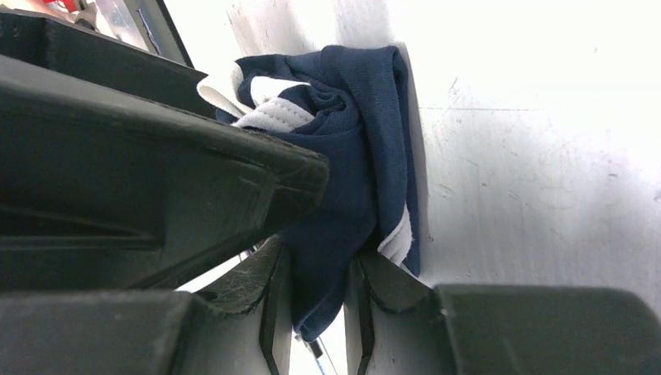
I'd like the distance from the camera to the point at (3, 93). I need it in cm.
4.7
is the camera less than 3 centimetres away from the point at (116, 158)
no
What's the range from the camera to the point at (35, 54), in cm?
12.2
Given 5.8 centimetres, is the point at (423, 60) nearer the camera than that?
no
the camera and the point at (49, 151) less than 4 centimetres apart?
no
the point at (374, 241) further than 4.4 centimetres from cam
yes
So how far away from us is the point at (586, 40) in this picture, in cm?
5.0
